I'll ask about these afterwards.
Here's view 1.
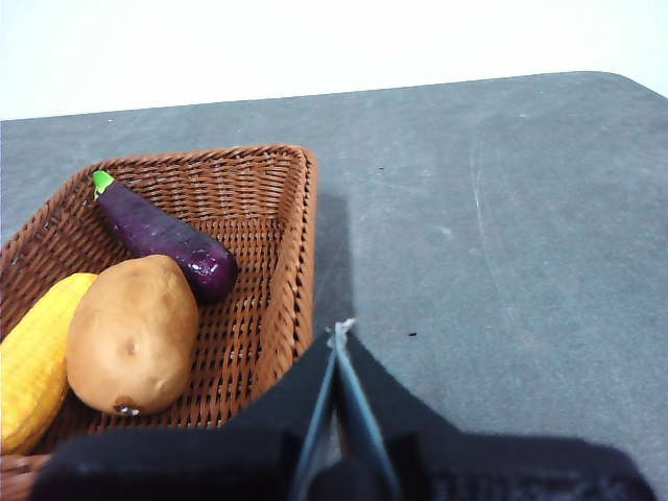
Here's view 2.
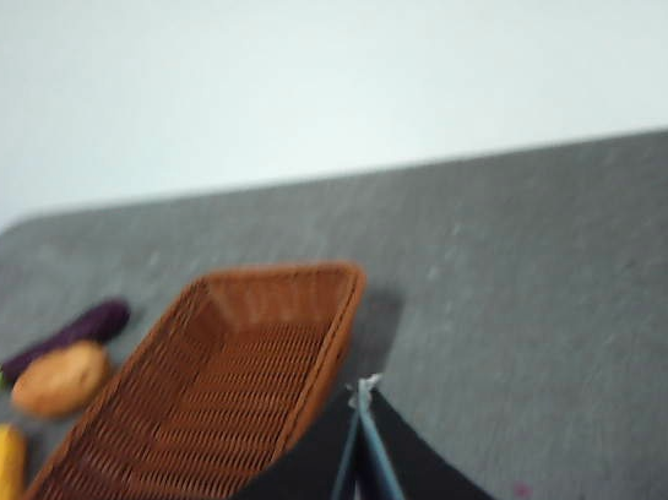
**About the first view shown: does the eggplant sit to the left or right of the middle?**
Left

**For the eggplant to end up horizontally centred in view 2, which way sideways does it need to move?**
Right

